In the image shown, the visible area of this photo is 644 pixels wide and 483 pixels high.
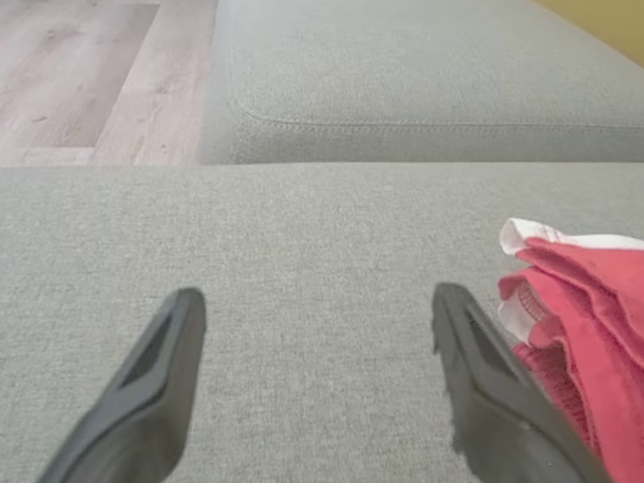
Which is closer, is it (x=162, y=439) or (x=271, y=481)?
(x=162, y=439)

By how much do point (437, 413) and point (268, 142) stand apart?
39.9 centimetres

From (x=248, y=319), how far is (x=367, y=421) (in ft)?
0.251

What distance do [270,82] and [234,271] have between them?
0.369m

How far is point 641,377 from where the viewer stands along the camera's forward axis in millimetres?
164

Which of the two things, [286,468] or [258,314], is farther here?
[258,314]

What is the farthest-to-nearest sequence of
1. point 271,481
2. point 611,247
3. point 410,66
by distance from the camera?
point 410,66
point 611,247
point 271,481

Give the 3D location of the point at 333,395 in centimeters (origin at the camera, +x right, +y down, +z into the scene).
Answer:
(0.5, 6.2, 23.4)

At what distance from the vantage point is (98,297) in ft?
0.923

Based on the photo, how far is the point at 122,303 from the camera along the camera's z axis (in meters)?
0.277

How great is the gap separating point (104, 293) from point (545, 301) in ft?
0.659

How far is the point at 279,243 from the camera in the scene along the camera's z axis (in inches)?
12.69

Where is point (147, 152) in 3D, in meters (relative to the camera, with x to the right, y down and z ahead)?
(-0.368, -0.188, 1.225)

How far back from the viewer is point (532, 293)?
21.6 cm

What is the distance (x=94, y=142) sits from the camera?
1248mm

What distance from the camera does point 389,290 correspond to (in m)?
0.290

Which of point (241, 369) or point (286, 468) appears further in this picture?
point (241, 369)

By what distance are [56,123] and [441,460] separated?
52.12 inches

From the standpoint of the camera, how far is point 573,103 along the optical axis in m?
0.624

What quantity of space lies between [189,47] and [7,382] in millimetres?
1752

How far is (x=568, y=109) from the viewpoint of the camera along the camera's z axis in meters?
0.619

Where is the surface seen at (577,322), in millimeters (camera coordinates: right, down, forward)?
(82, 26, 187)

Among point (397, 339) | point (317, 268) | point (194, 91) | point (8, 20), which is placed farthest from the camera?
point (8, 20)
